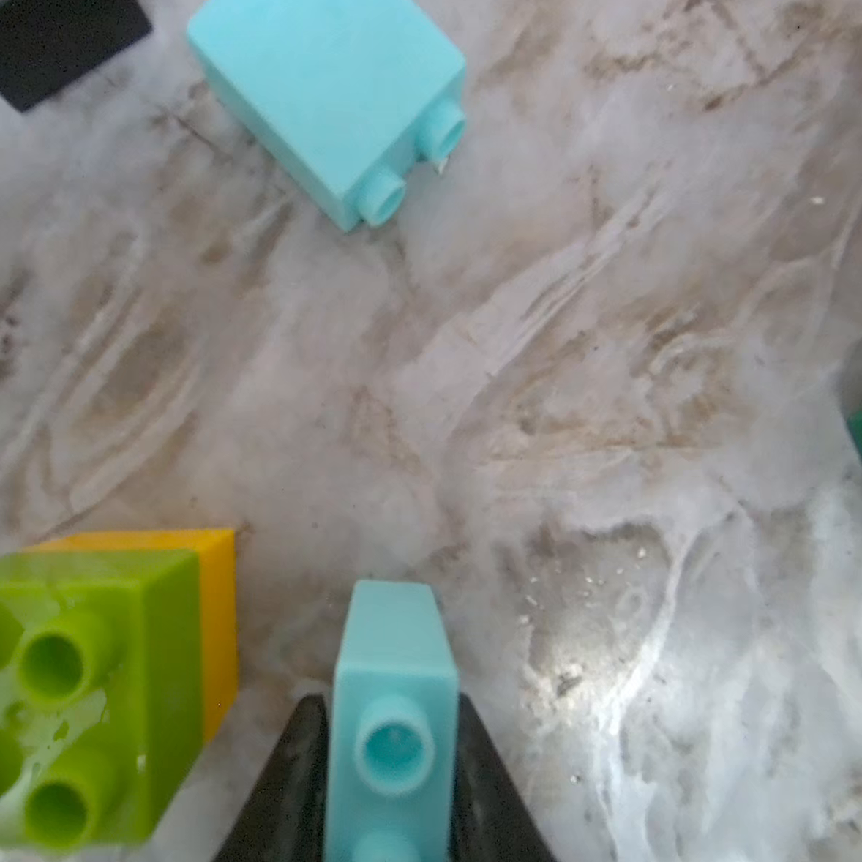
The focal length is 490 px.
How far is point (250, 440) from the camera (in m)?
0.10
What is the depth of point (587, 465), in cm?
10.0
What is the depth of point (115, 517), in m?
0.10
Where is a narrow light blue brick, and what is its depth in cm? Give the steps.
Pixel: (399, 680)
Edges: (334, 720), (456, 728)
Size in the image = √((456 - 334)² + (728 - 720)²) = 122 px
Physical size ≈ 1.5 cm
Distance = focal length · physical size / size in the image = 490 · 1.5 / 122 = 6.0 cm
